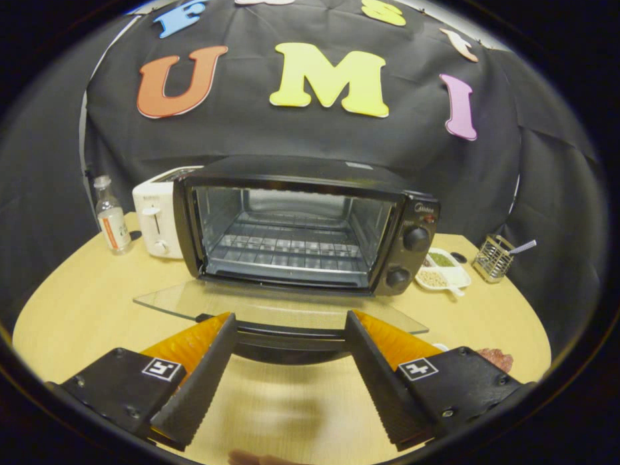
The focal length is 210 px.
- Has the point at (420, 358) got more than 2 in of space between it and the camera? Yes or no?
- yes
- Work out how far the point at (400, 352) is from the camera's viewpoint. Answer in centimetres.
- 8.5 cm
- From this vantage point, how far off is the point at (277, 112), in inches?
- 19.8 in
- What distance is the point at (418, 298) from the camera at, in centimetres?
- 34.3 cm
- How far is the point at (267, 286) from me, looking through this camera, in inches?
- 12.1 in
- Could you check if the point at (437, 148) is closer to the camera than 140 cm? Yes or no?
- yes
